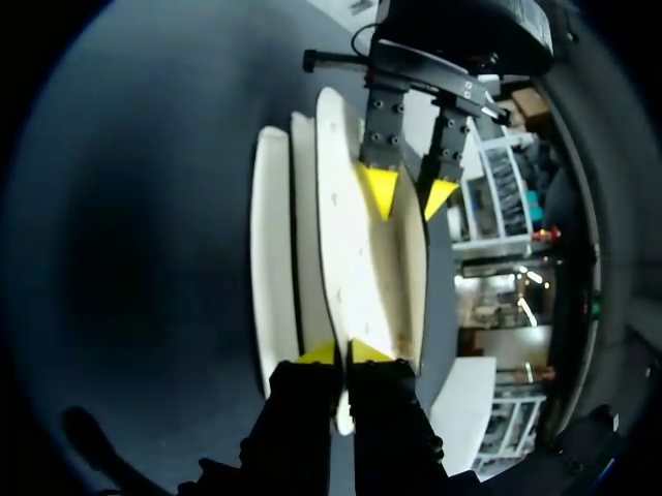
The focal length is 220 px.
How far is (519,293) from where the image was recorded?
287.0cm

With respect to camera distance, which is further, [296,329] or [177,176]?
[296,329]

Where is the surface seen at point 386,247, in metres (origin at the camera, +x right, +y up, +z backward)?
(0.030, 0.006, -0.146)

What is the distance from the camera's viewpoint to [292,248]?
5.62 inches

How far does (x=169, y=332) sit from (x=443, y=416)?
536 millimetres

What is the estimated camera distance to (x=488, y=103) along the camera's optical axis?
9.9 cm

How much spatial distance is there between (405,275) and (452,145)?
0.096 m

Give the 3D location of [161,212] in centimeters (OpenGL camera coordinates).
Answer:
(-9.2, 2.3, -8.3)

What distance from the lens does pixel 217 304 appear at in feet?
0.342

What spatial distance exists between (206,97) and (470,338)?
4666mm

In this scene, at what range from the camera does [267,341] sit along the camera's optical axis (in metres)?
0.119

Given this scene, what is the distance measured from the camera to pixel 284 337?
12.8cm

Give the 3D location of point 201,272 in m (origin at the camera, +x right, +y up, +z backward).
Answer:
(-0.074, -0.008, -0.099)

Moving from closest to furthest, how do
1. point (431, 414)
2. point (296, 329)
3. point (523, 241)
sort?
point (296, 329) → point (431, 414) → point (523, 241)

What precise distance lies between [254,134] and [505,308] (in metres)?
4.292

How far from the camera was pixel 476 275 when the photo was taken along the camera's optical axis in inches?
90.50

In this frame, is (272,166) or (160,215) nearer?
(160,215)

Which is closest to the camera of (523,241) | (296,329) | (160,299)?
(160,299)

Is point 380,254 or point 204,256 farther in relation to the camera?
point 380,254

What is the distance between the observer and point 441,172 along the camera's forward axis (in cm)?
13.0

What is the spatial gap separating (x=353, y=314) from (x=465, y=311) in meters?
4.301

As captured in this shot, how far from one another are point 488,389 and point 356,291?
55.1cm

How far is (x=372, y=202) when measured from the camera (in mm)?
140
